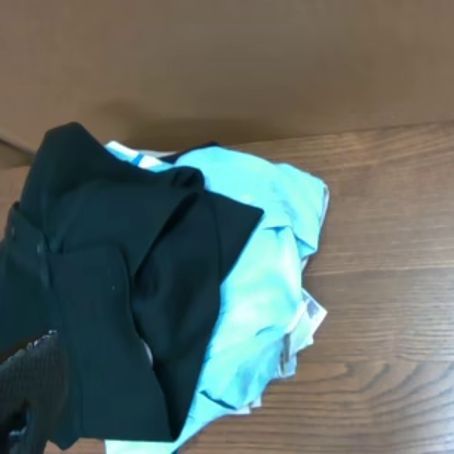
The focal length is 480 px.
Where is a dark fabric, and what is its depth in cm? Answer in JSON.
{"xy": [113, 258], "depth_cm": 30.8}
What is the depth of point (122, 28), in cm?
37.9
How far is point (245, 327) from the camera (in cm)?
35.8
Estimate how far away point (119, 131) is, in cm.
55.6
